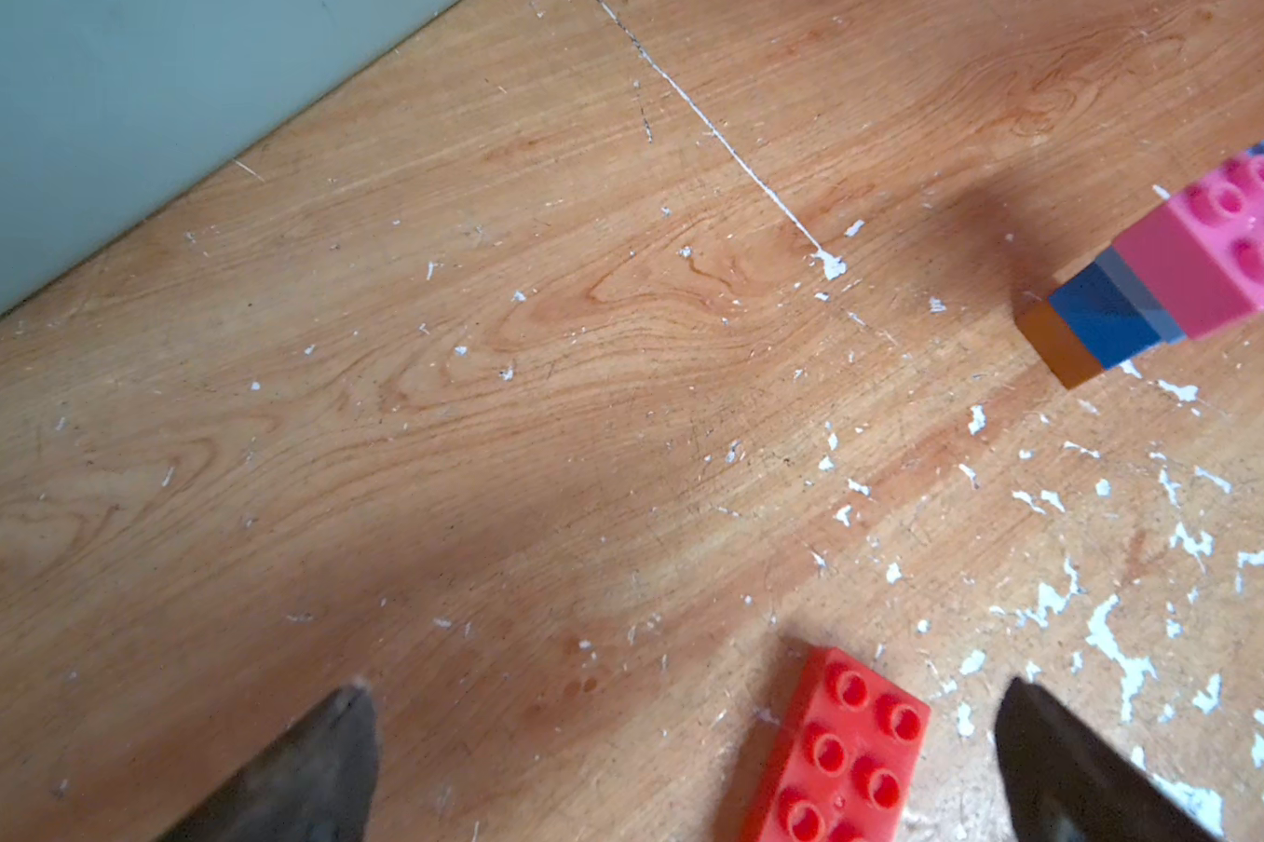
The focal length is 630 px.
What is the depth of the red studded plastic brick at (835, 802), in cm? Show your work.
Physical size ~ 3.6 cm
Edges: (764, 779), (897, 823)
Size in the image = sqrt((897 - 764)**2 + (823 - 779)**2) = 140 px
Distance from the camera = focal length * physical size / size in the image = 630 * 3.6 / 140 = 16.2 cm
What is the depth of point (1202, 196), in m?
0.155
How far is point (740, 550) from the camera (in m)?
0.204
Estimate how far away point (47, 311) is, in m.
0.202
